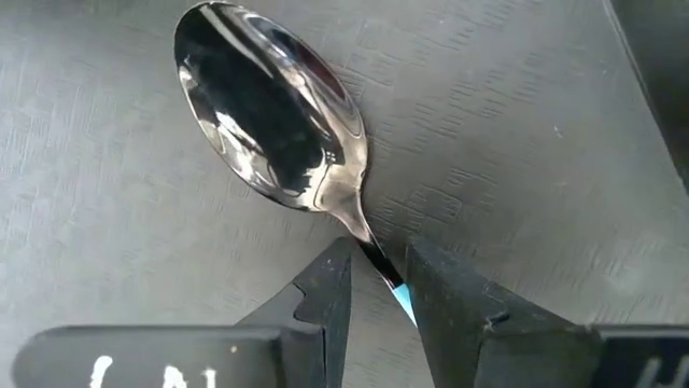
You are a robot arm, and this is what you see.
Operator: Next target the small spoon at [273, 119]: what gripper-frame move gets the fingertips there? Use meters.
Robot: 0.032 m to the left / 0.042 m up / 0.009 m forward
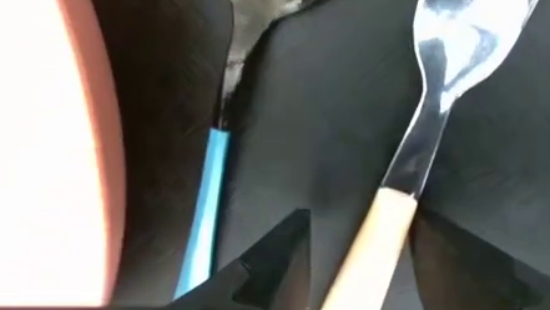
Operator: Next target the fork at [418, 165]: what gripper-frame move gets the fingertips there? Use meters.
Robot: 0.016 m to the right / 0.016 m up / 0.002 m forward
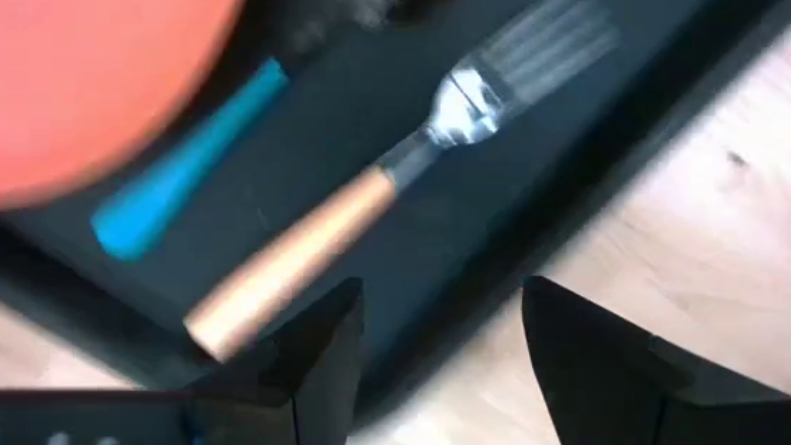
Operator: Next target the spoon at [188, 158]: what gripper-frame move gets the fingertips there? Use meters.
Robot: 0.095 m to the left / 0.011 m up / 0.089 m forward
